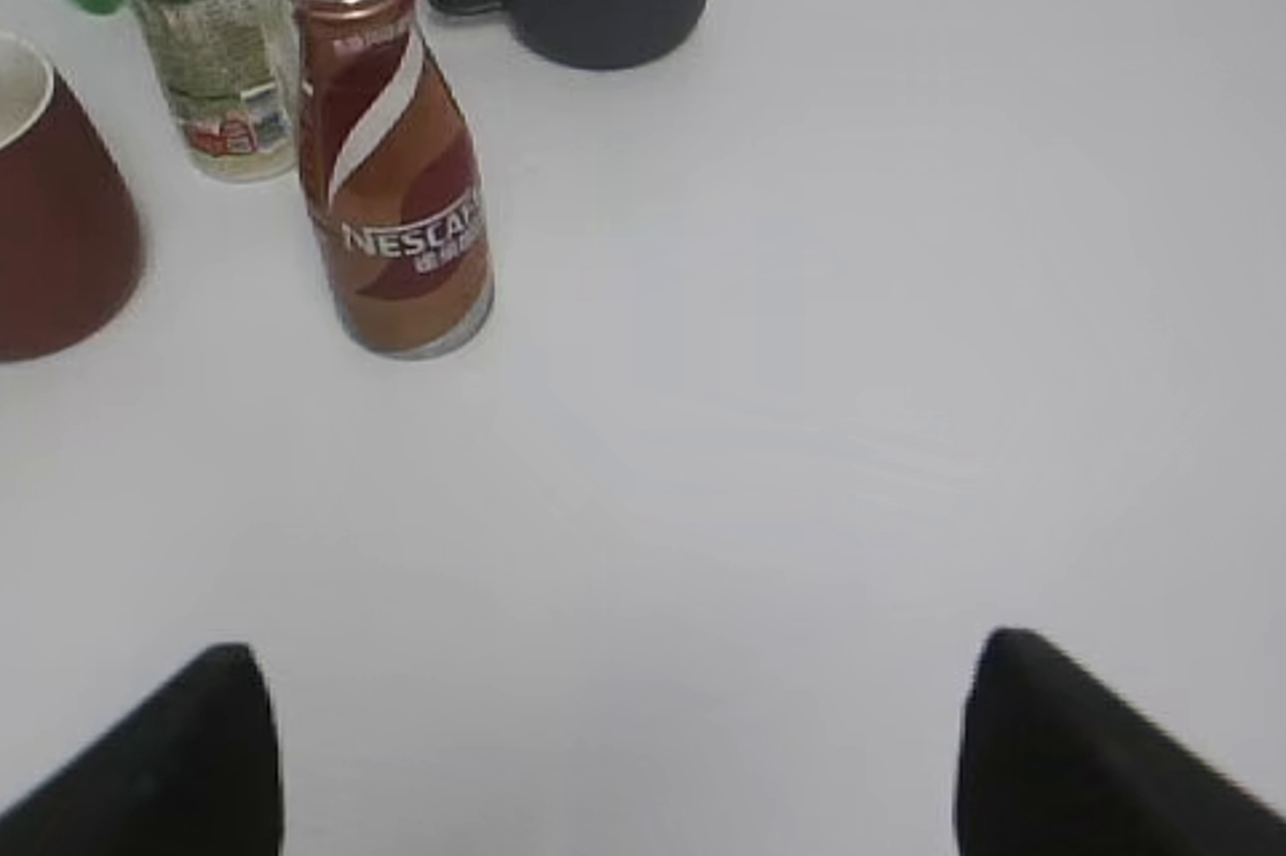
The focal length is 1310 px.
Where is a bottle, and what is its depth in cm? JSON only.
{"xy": [386, 148], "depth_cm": 38.4}
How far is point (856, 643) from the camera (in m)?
0.385
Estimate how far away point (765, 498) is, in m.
0.416
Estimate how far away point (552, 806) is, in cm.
35.7
